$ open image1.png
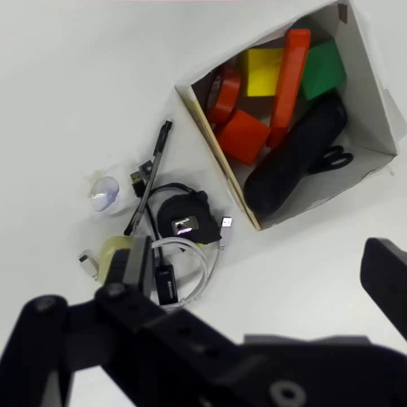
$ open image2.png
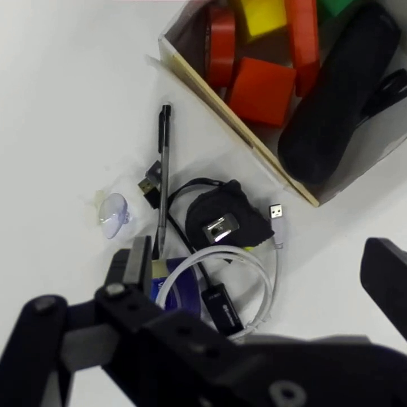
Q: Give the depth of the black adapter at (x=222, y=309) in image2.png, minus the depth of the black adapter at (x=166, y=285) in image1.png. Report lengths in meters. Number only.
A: -0.116
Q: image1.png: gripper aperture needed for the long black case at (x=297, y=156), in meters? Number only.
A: 0.045
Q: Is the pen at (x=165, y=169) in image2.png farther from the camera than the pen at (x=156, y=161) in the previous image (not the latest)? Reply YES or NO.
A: NO.
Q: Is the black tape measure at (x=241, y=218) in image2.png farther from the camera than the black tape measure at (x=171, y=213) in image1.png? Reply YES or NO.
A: NO.
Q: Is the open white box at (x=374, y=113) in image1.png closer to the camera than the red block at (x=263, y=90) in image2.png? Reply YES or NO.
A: NO.
